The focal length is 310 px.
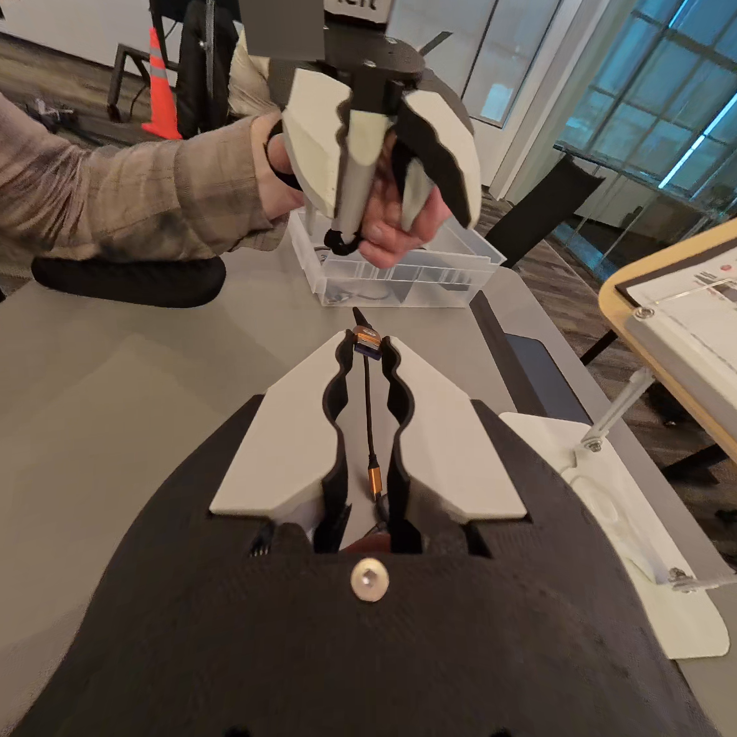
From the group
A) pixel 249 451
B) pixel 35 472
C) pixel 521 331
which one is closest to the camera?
pixel 249 451

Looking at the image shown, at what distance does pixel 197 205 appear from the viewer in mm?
279

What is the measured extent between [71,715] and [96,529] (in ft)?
0.763

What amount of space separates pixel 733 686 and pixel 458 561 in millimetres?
403

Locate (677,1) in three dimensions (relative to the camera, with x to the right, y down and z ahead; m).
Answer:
(3.436, -4.075, 3.436)

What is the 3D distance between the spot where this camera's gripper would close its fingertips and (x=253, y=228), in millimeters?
221

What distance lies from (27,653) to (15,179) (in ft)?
1.166

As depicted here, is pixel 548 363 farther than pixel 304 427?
Yes

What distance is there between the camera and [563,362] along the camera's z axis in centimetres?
51.2

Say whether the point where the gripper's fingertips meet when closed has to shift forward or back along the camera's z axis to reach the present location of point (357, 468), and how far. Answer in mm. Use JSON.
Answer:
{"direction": "forward", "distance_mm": 135}

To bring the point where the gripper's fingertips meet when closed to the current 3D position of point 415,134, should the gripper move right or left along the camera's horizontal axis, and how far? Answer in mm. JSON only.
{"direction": "right", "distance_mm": 24}

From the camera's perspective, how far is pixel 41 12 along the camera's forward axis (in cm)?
320.6

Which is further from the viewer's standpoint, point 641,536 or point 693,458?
point 693,458

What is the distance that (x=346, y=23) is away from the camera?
0.181 metres

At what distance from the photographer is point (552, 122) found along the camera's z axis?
4.065 meters

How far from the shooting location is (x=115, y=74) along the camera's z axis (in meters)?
2.652

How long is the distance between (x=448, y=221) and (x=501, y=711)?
0.636 m

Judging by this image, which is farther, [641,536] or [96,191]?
[641,536]

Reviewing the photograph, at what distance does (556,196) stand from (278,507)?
133.2 cm

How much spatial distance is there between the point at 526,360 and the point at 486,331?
0.078 meters

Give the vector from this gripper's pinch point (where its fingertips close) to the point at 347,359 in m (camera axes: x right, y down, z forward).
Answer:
(-0.009, 0.011, -0.031)

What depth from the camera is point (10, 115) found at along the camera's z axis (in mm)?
262

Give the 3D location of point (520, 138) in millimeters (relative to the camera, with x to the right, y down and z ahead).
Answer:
(2112, -3194, 4292)

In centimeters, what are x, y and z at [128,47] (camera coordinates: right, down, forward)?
(-204.4, -273.0, 263.2)

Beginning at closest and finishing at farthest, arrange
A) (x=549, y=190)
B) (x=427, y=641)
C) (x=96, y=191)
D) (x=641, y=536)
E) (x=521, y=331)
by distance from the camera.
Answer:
(x=427, y=641) < (x=96, y=191) < (x=641, y=536) < (x=521, y=331) < (x=549, y=190)

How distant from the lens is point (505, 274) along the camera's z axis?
0.702 meters

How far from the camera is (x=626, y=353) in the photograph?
7.797 feet
